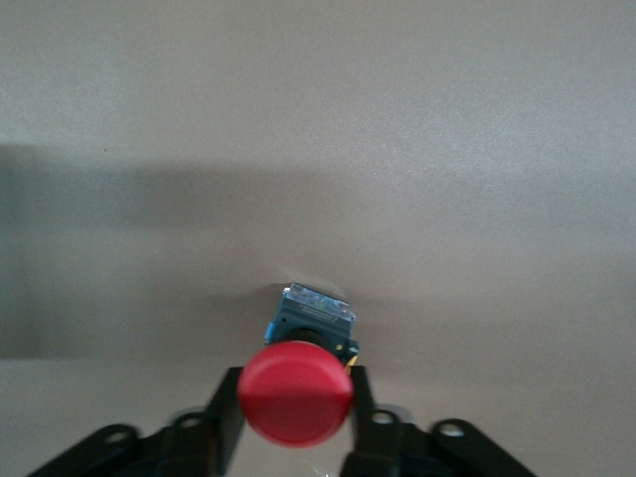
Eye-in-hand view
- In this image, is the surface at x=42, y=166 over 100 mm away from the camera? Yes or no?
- yes
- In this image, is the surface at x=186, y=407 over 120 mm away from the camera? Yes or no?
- yes
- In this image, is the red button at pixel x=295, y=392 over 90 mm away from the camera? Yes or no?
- yes
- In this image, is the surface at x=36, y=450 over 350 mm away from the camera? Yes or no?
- no
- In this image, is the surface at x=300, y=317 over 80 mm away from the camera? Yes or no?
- yes
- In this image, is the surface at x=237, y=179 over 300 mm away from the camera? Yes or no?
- no
